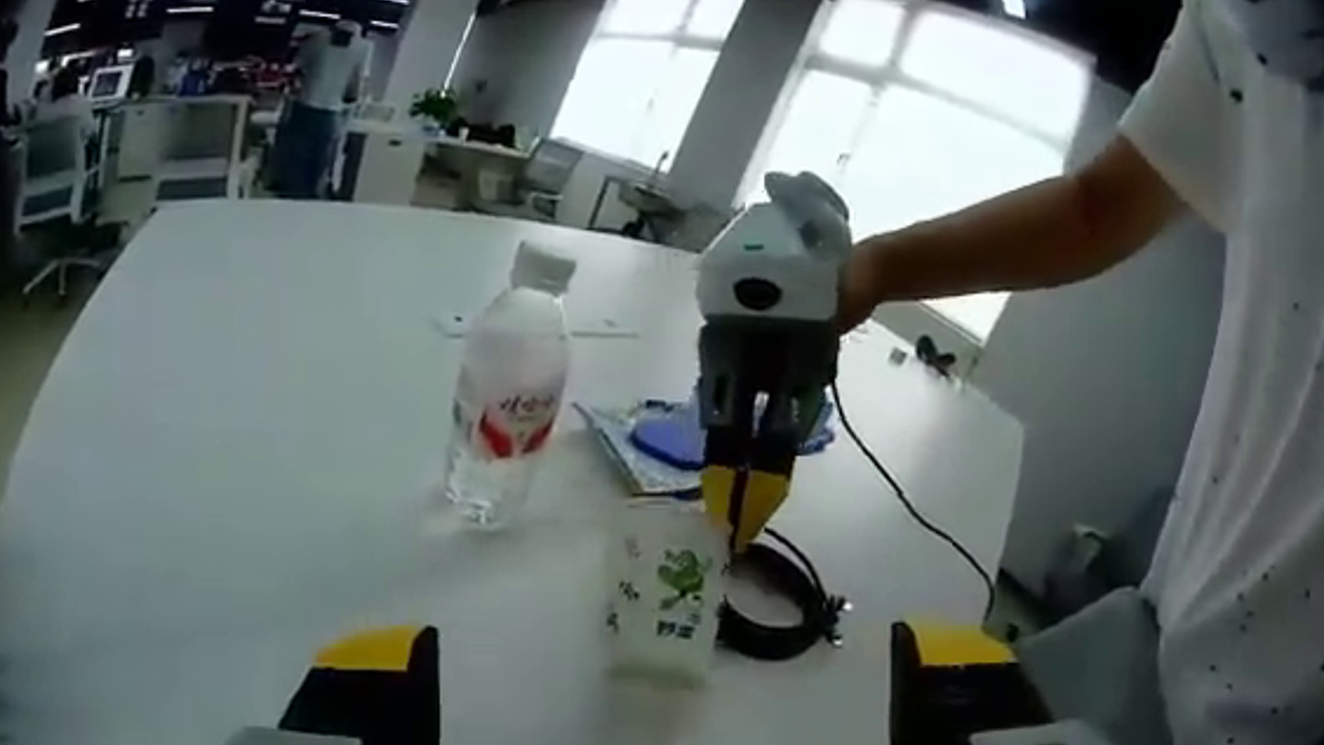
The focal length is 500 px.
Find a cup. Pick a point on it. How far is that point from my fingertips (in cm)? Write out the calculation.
Where the fingertips would meet: pixel (655, 604), depth ~ 12.4 cm
Cup: pixel (666, 588), depth ~ 21.9 cm
Forward = object depth - fingertip depth = 21.9 - 12.4 = 9.5 cm
Right of the fingertips ~ 0.3 cm
Down from the fingertips ~ 3.1 cm
Distance = sqrt(forward**2 + right**2 + down**2) = sqrt(9.5**2 + 0.3**2 + 3.1**2) = 10.0 cm
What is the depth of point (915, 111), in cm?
210.7
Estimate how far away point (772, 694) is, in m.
0.261
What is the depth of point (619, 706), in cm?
22.4
